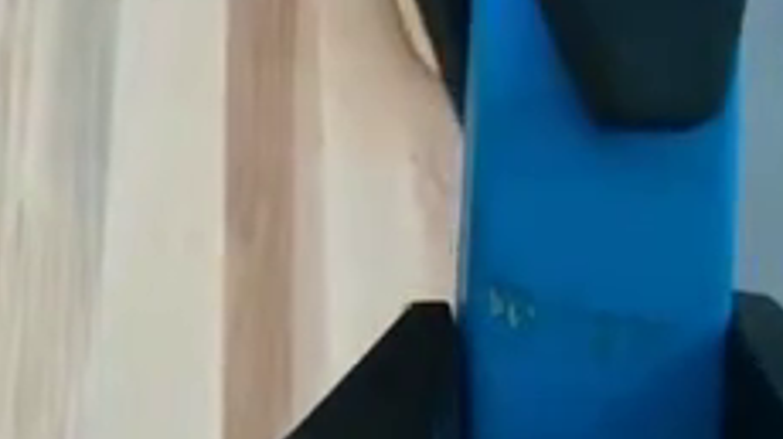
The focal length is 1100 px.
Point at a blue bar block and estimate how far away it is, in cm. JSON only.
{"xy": [597, 294], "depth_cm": 9.6}
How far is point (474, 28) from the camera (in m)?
0.098
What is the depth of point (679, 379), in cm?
9.3
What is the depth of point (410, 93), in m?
0.479
